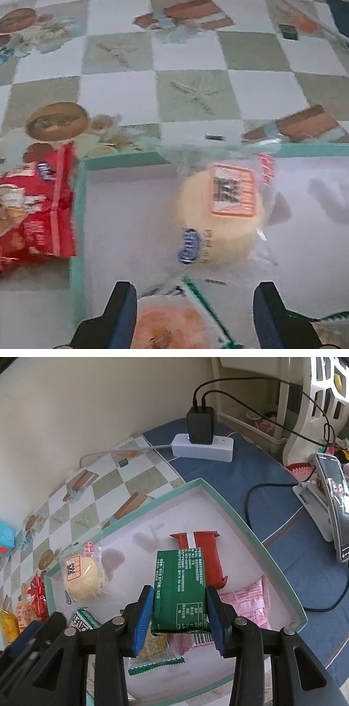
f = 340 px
Question: the depth at the teal-rimmed tray seen at (340, 230)? Answer in cm.
Answer: 22.3 centimeters

Question: If you measured straight from the checkered tablecloth seen at (112, 86) to the teal-rimmed tray seen at (340, 230) with a ruler, what would you get? Answer in cm.
Answer: 21.6 centimeters

Question: For this image, determine the depth of the checkered tablecloth seen at (112, 86). Answer in cm.
Answer: 27.9 centimeters

